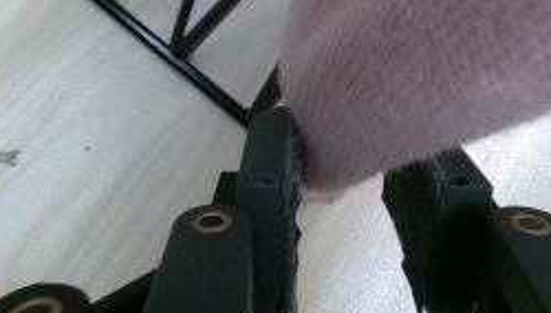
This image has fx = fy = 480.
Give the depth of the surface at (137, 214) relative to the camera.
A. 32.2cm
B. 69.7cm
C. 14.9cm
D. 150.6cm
C

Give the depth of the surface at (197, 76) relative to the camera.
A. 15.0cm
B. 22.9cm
A

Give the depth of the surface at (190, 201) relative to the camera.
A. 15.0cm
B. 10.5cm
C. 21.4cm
A

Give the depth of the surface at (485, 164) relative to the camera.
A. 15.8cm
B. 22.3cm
A

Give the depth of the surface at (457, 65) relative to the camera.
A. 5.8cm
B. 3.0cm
A

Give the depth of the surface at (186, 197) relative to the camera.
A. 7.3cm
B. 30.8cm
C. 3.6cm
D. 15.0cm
D

